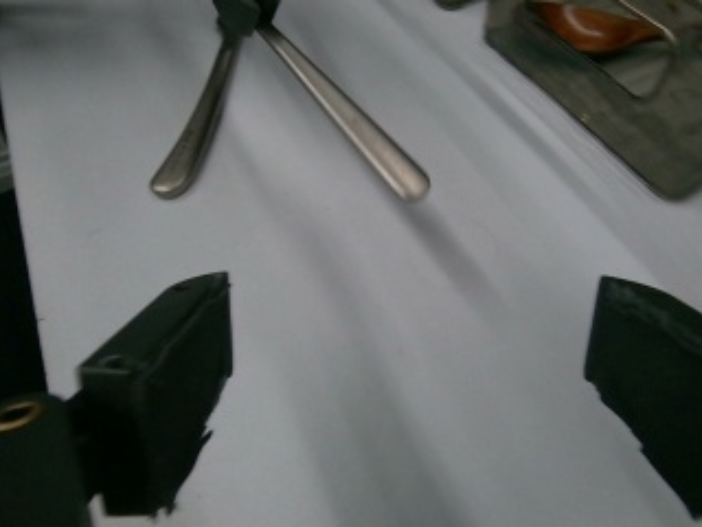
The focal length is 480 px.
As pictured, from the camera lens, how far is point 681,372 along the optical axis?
2.81 inches

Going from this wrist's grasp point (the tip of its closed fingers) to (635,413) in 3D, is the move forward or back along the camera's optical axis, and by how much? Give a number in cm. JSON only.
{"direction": "back", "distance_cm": 3.0}

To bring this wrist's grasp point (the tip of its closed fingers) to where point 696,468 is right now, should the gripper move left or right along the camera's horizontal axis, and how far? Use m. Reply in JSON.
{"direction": "right", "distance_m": 0.039}

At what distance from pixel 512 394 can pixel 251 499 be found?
0.321 ft

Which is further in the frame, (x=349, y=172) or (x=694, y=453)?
(x=349, y=172)

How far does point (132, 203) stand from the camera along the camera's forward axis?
0.231 meters

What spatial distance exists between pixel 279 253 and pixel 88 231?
0.303 feet

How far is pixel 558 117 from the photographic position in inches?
9.56

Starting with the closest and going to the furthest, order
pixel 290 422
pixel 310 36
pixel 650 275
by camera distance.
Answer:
pixel 290 422 < pixel 650 275 < pixel 310 36

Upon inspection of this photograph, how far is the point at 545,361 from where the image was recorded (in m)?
0.177

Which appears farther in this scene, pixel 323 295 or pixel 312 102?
pixel 312 102

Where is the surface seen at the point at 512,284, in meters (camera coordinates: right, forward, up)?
(0.067, 0.195, -0.009)

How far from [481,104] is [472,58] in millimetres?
39

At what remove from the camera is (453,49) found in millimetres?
278

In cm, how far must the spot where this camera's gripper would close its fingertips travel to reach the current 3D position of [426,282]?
8.9

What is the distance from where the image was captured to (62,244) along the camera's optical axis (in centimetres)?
22.1

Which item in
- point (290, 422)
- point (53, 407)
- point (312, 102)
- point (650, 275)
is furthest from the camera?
point (312, 102)

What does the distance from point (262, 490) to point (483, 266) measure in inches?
4.75

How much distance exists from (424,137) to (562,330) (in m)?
0.117

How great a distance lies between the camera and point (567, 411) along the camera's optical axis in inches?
6.57

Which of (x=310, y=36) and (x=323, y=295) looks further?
(x=310, y=36)

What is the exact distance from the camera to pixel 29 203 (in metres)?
0.235

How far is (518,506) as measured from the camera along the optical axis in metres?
0.153

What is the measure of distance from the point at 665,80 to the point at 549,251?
8.1 centimetres

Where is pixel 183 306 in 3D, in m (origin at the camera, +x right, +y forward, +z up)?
(-0.028, 0.080, -0.007)

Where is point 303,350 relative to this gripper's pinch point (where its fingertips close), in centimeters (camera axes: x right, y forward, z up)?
(-3.0, 7.4, -2.7)

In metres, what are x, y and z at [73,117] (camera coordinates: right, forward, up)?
(-0.153, 0.265, 0.081)
